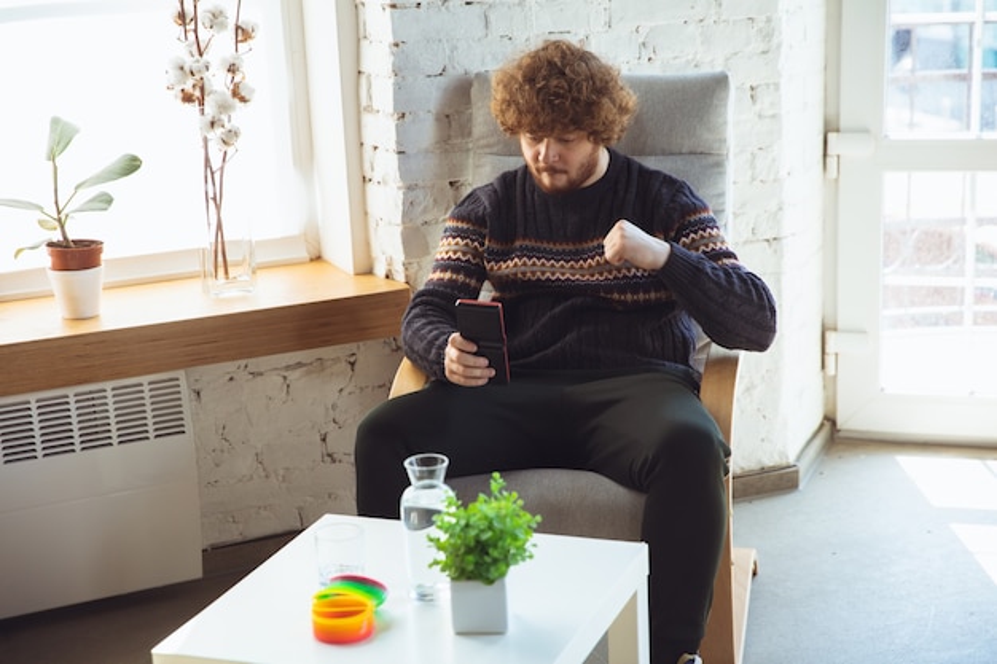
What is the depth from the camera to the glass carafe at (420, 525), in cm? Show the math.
Edges: (432, 453), (414, 598)
Real span across the line of sight: about 19.0 cm
Apparent span = sqrt((432 - 414)^2 + (598 - 453)^2) = 146 px
Focal length: about 1360 px
Depth = focal length * real span / apparent span = 1360 * 19.0 / 146 = 177.0 cm
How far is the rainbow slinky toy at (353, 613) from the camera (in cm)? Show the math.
Edges: (312, 597), (386, 597)
Real span across the line of sight: about 9.1 cm
Apparent span = 386 - 312 = 74 px
Depth = focal length * real span / apparent span = 1360 * 9.1 / 74 = 167.2 cm
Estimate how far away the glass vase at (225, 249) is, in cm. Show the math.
Edges: (224, 213), (228, 297)
Real span across the line of sight: about 17.3 cm
Apparent span = sqrt((228 - 224)^2 + (297 - 213)^2) = 84 px
Depth = focal length * real span / apparent span = 1360 * 17.3 / 84 = 280.1 cm
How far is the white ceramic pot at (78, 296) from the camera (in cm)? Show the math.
Edges: (48, 276), (103, 276)
Real span across the line of sight: about 10.7 cm
Apparent span = 103 - 48 = 55 px
Depth = focal length * real span / apparent span = 1360 * 10.7 / 55 = 264.6 cm
